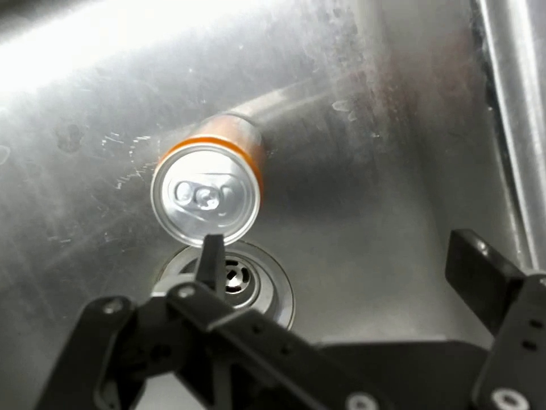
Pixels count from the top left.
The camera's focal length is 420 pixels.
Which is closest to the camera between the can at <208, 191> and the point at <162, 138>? can at <208, 191>
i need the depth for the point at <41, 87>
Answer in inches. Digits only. 10.8
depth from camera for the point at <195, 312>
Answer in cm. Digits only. 10.6
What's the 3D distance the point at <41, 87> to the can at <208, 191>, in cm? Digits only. 15.8
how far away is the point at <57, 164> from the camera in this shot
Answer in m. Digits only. 0.289
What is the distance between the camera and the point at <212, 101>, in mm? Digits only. 282
